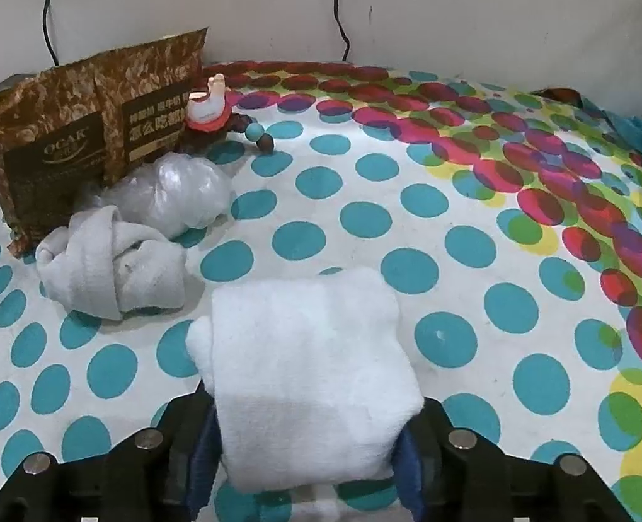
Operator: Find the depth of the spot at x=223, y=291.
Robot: Close to 103 millimetres.
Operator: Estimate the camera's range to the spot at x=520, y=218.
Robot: The depth is 177 millimetres.
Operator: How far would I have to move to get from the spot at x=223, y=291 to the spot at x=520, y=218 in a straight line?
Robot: The distance is about 150 millimetres.
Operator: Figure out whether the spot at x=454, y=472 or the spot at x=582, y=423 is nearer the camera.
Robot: The spot at x=454, y=472 is closer.
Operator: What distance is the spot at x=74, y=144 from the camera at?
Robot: Around 136 millimetres.
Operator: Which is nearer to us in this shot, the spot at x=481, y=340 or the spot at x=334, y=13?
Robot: Going with the spot at x=481, y=340.
